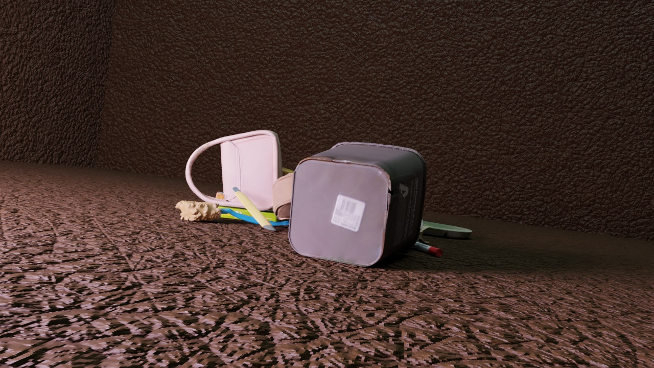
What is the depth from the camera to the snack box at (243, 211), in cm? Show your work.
Edges: (221, 213), (276, 217)
True size across the view ≈ 13.6 cm
Apparent size = √((276 − 221)² + (217 − 213)²) = 55 px
Focal length ≈ 470 px
Depth = focal length × true size ÷ apparent size = 470 × 13.6 ÷ 55 = 116.2 cm
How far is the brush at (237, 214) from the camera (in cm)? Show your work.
Edges: (180, 212), (288, 221)
True size across the view ≈ 23.5 cm
Apparent size = √((288 − 180)² + (221 − 212)²) = 108 px
Depth = focal length × true size ÷ apparent size = 470 × 23.5 ÷ 108 = 102.3 cm
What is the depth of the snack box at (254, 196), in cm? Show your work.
Edges: (215, 195), (272, 201)
True size across the view ≈ 16.3 cm
Apparent size = √((272 − 215)² + (201 − 195)²) = 57 px
Depth = focal length × true size ÷ apparent size = 470 × 16.3 ÷ 57 = 134.4 cm
